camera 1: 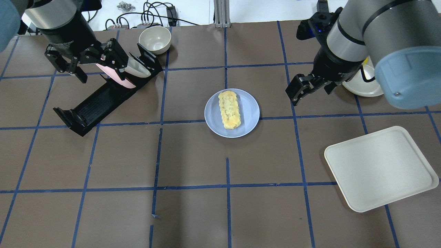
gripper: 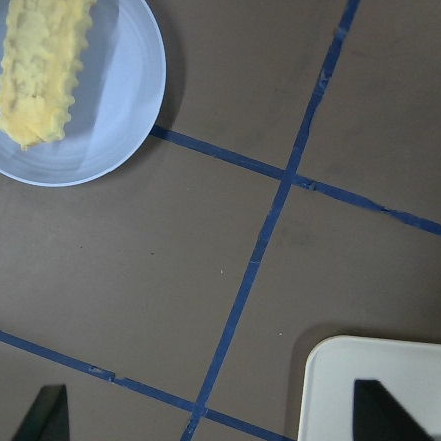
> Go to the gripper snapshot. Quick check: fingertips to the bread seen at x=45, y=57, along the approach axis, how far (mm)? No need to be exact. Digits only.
238
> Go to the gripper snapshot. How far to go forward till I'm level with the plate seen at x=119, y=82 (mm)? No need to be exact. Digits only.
280
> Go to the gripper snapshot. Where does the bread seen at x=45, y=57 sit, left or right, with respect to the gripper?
left
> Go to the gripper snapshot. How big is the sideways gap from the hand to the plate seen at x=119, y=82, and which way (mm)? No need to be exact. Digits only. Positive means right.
-60
